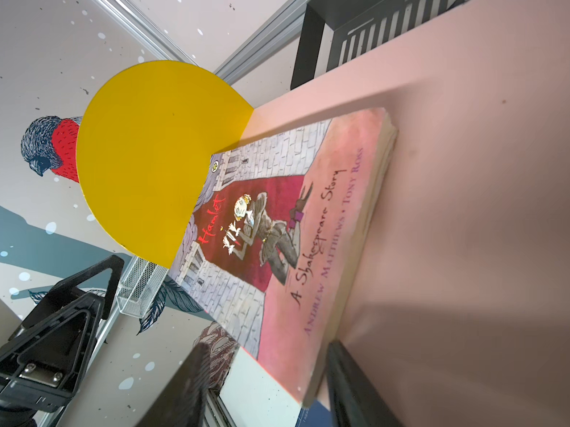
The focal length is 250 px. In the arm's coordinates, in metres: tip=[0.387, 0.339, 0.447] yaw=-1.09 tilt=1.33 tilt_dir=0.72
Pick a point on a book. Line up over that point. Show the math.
Book: pixel (266, 261)
Going straight down, the gripper lands at: (304, 365)
Error right in the image ≈ -0.016 m
Error up in the image ≈ 0.054 m
Image right, in the arm's axes = (cos(yaw), sin(yaw)) = (cos(-1.09), sin(-1.09)) = (0.462, -0.887)
Image up, in the arm's axes = (-sin(yaw), cos(yaw)) = (0.887, 0.462)
Move = error right × image right + error up × image up = -0.016 × (0.462, -0.887) + 0.054 × (0.887, 0.462) = (0.041, 0.039) m
Target = tip + move = (0.387, 0.339) + (0.041, 0.039) = (0.428, 0.378) m
Distance to move = √(0.041² + 0.039²) = 0.057 m
Already lined up (within 0.02 m)? 0.057 ≥ 0.02, so no
